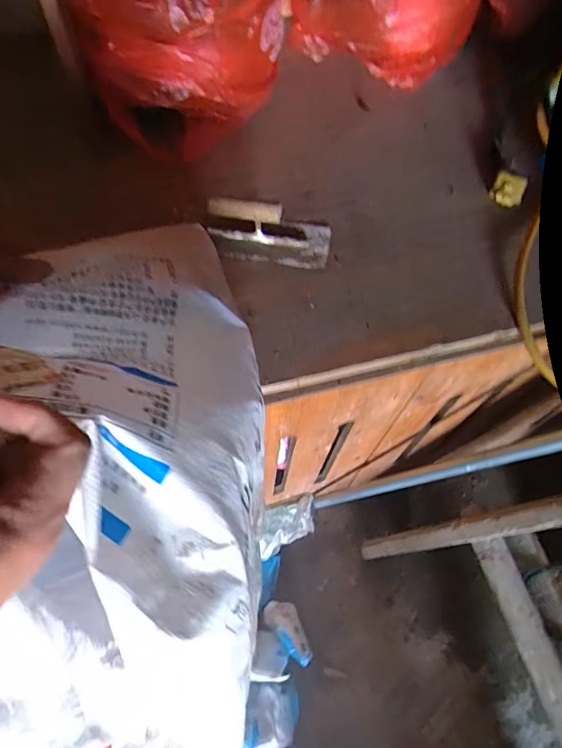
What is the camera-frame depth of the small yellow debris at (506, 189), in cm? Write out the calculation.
Edges: (514, 173), (501, 207)
Physical size across the view ≈ 5.4 cm
Size in pixels = √((514 − 501)² + (207 − 173)²) = 36 px
Focal length ≈ 440 px
Depth = focal length × physical size / size in pixels = 440 × 5.4 / 36 = 66.0 cm
